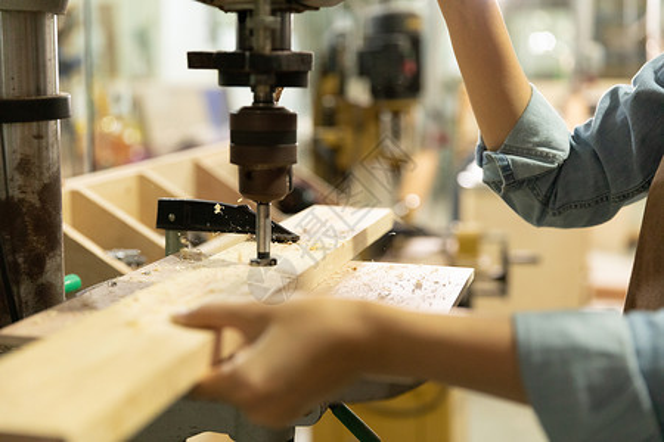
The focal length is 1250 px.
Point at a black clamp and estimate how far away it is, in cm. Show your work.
Pixel: (210, 220)
Edge pixels: (157, 215), (298, 236)
Size in the image = √((298 − 157)² + (236 − 215)²) = 143 px
True size ≈ 13.9 cm
Depth = focal length × true size ÷ size in the image = 1250 × 13.9 ÷ 143 = 121.5 cm
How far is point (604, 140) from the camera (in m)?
1.259
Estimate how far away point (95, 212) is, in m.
1.483
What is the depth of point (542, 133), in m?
1.228
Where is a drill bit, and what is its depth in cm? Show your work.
Pixel: (263, 234)
Edge pixels: (263, 202), (263, 265)
Size in the image = 265 − 202 = 63 px
True size ≈ 5.6 cm
Depth = focal length × true size ÷ size in the image = 1250 × 5.6 ÷ 63 = 111.1 cm
